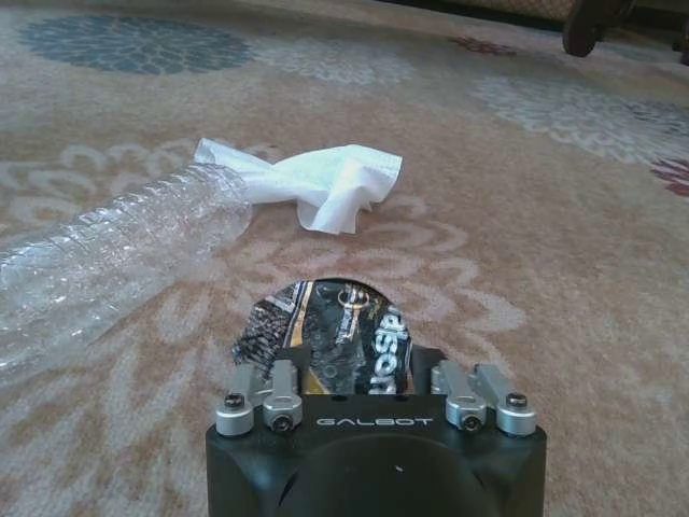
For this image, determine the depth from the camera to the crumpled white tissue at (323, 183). Roughly 34.5 cm.
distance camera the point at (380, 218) Estimated at 38.3 cm.
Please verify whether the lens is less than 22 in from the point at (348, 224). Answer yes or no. Yes.
